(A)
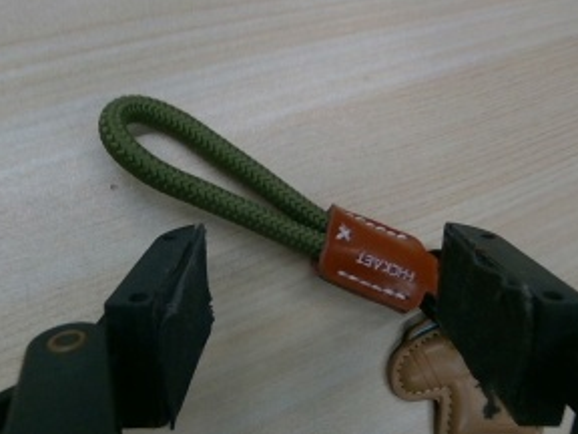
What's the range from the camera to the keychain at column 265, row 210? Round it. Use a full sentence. The depth of the keychain at column 265, row 210 is 0.12 metres.
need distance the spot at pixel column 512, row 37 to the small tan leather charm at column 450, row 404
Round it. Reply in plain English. Straight-line distance, the spot at pixel column 512, row 37 to the small tan leather charm at column 450, row 404: 0.13 metres.
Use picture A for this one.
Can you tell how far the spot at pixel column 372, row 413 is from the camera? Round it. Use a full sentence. The camera sees the spot at pixel column 372, row 413 at a depth of 0.13 metres.
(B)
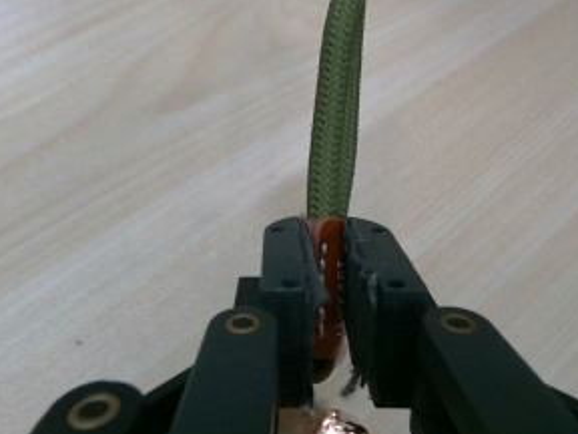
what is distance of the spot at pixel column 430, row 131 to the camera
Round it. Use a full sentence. The image puts the spot at pixel column 430, row 131 at a depth of 0.18 metres.
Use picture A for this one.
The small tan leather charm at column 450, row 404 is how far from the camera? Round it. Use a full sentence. From where the picture was taken, the small tan leather charm at column 450, row 404 is about 0.13 metres away.
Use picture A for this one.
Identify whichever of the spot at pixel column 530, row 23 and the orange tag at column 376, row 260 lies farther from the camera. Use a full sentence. When the spot at pixel column 530, row 23 and the orange tag at column 376, row 260 are compared by camera distance, the farther is the spot at pixel column 530, row 23.
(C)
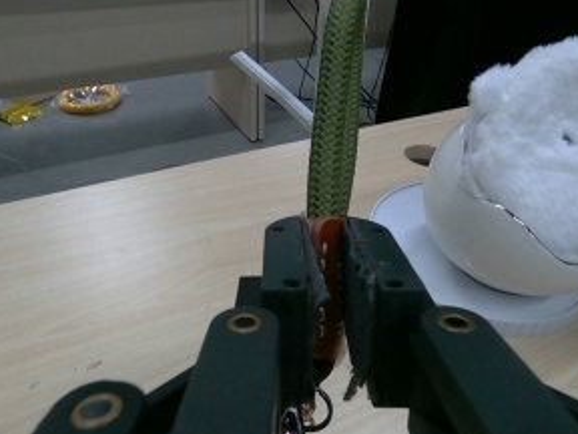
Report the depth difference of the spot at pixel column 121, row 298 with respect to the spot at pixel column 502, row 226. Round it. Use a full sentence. The difference in camera distance, the spot at pixel column 121, row 298 minus the spot at pixel column 502, row 226, is 0.05 metres.
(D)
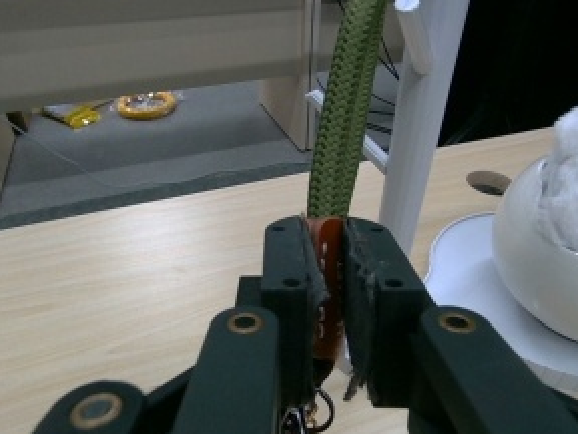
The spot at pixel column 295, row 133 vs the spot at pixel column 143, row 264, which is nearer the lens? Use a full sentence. In the comparison between the spot at pixel column 295, row 133 and the spot at pixel column 143, row 264, the closer to the camera is the spot at pixel column 143, row 264.
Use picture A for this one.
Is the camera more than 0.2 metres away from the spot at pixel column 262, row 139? no
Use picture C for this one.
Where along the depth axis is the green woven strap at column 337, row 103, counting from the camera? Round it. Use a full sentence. The estimated depth of the green woven strap at column 337, row 103 from the camera is 0.11 metres.
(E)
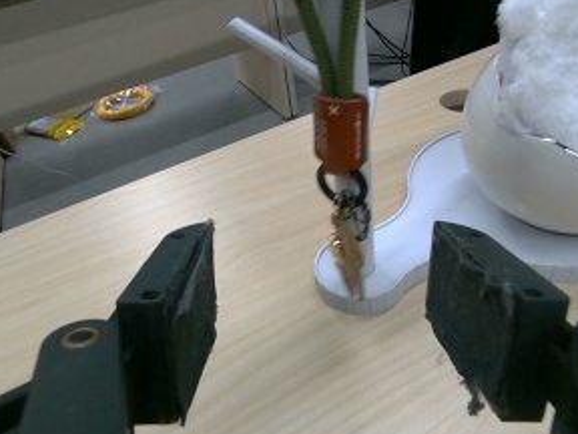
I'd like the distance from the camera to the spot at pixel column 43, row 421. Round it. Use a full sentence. The spot at pixel column 43, row 421 lies at roughly 0.05 metres from the camera.
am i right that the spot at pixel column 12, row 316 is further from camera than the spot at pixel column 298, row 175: no
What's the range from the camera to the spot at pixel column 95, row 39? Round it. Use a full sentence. The range from the camera to the spot at pixel column 95, row 39 is 1.30 metres.
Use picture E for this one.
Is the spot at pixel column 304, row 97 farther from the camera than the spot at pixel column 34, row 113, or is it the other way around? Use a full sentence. Comparing the spot at pixel column 304, row 97 with the spot at pixel column 34, row 113, the object at greater depth is the spot at pixel column 304, row 97.
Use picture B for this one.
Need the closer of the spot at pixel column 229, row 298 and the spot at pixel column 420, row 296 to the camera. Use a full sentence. Between the spot at pixel column 229, row 298 and the spot at pixel column 420, row 296, the lens is nearest to the spot at pixel column 420, row 296.
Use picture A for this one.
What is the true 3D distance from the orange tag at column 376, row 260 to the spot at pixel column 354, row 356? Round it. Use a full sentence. The real-world distance between the orange tag at column 376, row 260 and the spot at pixel column 354, row 356 is approximately 0.03 metres.
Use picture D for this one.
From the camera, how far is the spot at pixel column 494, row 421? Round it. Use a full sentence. The camera is separated from the spot at pixel column 494, row 421 by 0.05 metres.
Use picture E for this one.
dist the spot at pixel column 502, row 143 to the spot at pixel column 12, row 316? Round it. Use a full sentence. distance from the spot at pixel column 502, row 143 to the spot at pixel column 12, row 316 is roughly 0.33 metres
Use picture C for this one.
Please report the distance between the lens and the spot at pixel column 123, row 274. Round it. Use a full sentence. The distance from the camera to the spot at pixel column 123, row 274 is 0.32 metres.
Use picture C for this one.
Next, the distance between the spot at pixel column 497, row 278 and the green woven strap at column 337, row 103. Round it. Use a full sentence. The spot at pixel column 497, row 278 and the green woven strap at column 337, row 103 are 0.21 metres apart.
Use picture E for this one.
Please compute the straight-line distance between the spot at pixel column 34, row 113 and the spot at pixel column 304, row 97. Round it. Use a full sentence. Measured point to point, the spot at pixel column 34, row 113 and the spot at pixel column 304, row 97 are 1.03 metres apart.
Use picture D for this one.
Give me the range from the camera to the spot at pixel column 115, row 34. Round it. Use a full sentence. The spot at pixel column 115, row 34 sits 1.30 metres from the camera.
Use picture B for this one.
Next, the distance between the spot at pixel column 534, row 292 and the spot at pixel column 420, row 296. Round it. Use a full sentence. A straight line from the spot at pixel column 534, row 292 to the spot at pixel column 420, row 296 would be 0.11 metres long.
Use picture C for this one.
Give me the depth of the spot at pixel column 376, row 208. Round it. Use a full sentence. The spot at pixel column 376, row 208 is at a depth of 0.37 metres.
